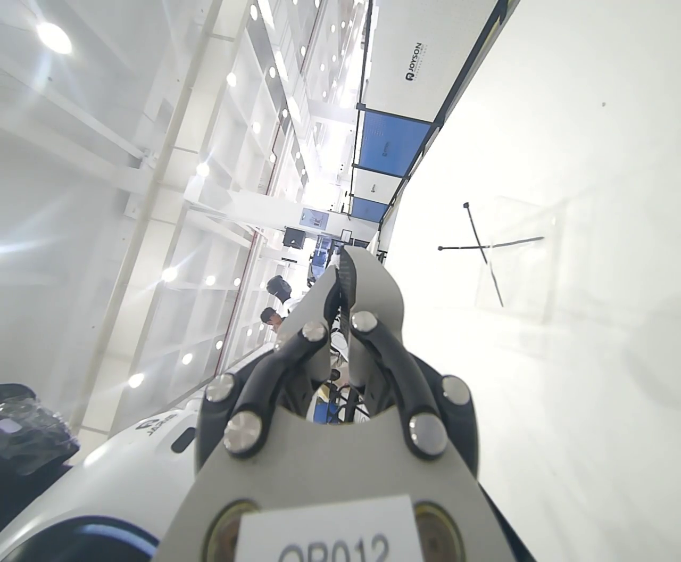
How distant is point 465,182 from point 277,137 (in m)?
8.492

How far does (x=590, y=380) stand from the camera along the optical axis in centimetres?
13.3

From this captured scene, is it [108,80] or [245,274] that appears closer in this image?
[108,80]

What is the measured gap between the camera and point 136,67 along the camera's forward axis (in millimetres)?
4989

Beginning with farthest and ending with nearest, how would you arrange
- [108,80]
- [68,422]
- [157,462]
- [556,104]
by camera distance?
[68,422], [108,80], [157,462], [556,104]

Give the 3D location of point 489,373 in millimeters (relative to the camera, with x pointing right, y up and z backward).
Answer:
(129, -94, -214)

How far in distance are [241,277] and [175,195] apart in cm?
287.7

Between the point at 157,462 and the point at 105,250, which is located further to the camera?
the point at 105,250

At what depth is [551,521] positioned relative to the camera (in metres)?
0.134

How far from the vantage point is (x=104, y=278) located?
5394 millimetres

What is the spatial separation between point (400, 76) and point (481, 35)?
0.766 m

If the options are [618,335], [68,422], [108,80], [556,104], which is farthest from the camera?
[68,422]

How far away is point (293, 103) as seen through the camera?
6.810 metres

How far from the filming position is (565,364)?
14.9 centimetres

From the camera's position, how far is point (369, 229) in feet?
20.607

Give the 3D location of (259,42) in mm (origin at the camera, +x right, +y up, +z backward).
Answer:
(-2287, 5948, -6311)

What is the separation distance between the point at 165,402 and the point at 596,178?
29.210 feet

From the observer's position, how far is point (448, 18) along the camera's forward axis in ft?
6.602

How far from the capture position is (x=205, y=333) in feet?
22.405

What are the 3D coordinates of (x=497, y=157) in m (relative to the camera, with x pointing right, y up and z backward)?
(0.189, 0.138, -0.300)

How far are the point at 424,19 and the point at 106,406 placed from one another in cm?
889.8

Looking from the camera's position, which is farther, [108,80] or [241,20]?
[241,20]

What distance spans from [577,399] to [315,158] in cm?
770.6
